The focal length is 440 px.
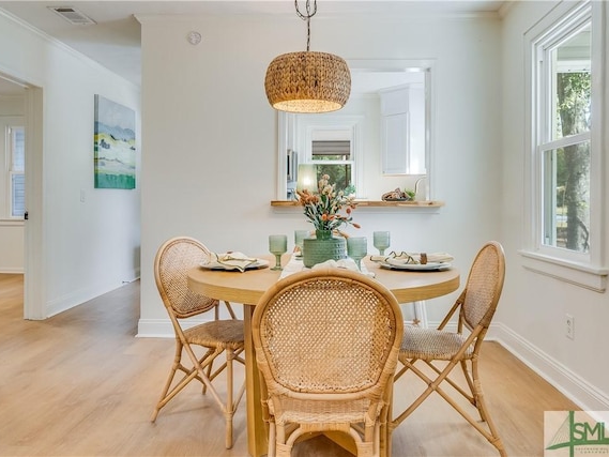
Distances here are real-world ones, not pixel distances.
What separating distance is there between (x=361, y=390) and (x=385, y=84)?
466 cm

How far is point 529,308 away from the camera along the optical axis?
281 cm

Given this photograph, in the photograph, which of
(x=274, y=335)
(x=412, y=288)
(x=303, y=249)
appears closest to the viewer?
(x=274, y=335)

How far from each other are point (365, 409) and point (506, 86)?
279 centimetres

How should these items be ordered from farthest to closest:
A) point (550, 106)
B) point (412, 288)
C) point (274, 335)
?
point (550, 106), point (412, 288), point (274, 335)

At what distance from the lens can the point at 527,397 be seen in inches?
88.6

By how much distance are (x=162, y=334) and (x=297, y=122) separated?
3.44 m

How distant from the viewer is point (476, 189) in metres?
3.30

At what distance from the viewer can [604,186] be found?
6.55 feet

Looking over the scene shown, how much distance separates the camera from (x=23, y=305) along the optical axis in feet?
14.3

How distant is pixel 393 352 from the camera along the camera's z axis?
1188mm

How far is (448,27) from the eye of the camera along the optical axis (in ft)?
10.7

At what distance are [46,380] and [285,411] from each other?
191 centimetres

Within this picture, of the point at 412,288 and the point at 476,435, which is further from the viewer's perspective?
the point at 476,435

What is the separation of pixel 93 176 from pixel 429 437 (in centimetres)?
413

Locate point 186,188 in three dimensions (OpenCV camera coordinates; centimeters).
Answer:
(-90, -30, 338)

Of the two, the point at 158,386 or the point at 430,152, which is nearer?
the point at 158,386

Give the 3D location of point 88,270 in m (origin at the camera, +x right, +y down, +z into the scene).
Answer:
(-2.22, 0.43, 4.56)

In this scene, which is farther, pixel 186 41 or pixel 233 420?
pixel 186 41

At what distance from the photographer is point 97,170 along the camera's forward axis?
4.67 meters

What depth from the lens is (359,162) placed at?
5794mm

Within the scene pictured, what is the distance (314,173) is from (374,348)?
1885 millimetres

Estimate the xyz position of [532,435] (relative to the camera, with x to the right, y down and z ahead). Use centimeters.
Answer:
(98, 88, 187)
